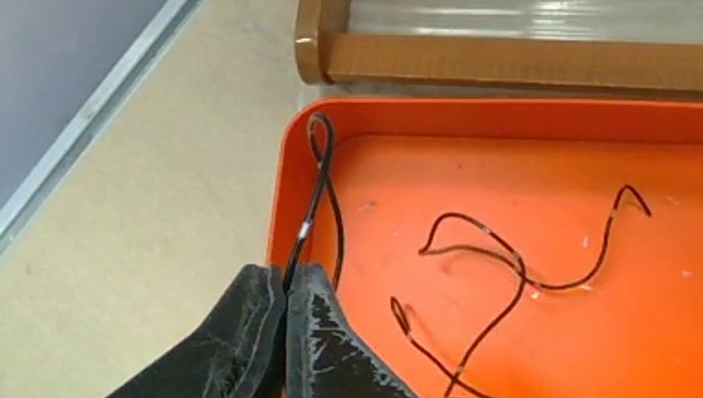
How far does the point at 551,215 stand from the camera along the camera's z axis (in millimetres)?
332

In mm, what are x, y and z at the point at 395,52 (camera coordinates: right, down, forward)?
(19, -64, 339)

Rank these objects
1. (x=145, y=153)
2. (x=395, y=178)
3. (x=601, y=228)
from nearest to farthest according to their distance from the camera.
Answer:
(x=601, y=228) → (x=395, y=178) → (x=145, y=153)

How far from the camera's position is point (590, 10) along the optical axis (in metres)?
0.345

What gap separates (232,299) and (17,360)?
0.306 m

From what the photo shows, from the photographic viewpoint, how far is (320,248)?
0.353m

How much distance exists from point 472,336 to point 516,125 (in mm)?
88

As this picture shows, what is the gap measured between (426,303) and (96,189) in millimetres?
174

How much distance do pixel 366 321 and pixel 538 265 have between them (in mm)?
76

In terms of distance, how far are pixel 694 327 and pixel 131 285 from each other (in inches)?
9.69

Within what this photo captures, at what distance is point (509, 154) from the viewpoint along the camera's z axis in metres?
0.341

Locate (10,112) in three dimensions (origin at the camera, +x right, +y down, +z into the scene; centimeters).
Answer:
(-18.0, -4.5, 40.7)

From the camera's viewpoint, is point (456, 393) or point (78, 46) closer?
point (456, 393)

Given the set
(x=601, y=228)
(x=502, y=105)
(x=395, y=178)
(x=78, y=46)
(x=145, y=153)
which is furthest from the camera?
(x=78, y=46)

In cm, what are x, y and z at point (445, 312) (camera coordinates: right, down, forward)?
(3.9, 4.7, 33.5)

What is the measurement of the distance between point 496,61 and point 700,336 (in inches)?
5.26

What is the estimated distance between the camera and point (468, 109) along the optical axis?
30.7 cm

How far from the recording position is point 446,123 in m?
0.330

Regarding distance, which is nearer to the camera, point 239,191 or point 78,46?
point 239,191

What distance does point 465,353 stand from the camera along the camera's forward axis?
0.330 meters

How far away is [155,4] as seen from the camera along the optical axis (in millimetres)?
425

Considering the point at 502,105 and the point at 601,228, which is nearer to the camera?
the point at 502,105

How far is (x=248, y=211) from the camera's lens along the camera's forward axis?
36.8 cm
